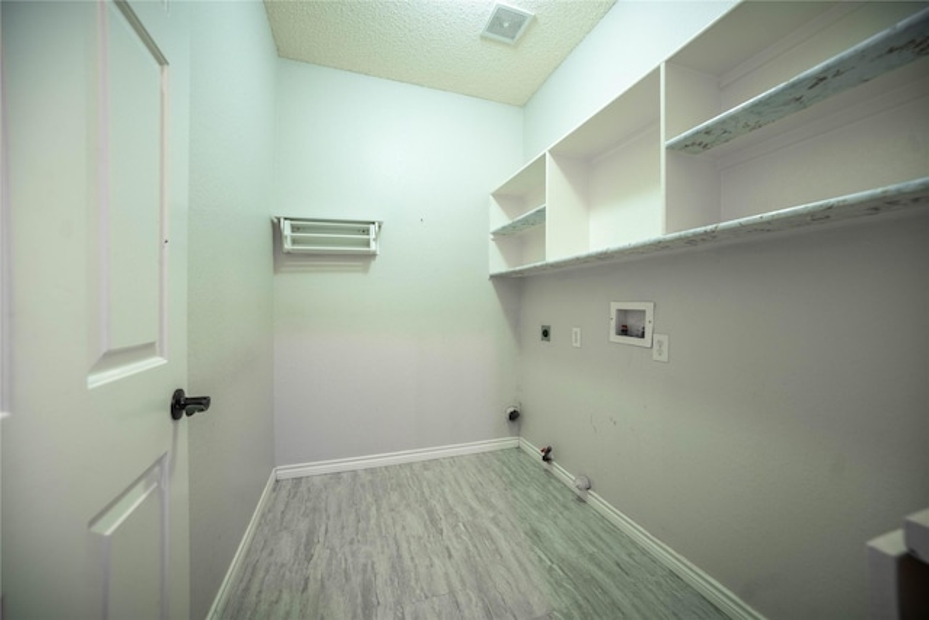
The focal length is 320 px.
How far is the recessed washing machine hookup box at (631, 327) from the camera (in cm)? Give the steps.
Endpoints: (631, 302), (632, 345)
Actual size ≈ 21.3 cm
Apparent size = √((632 − 631)² + (345 − 302)²) = 43 px
Distance from the camera = focal length × actual size ÷ apparent size = 320 × 21.3 ÷ 43 = 158.5 cm
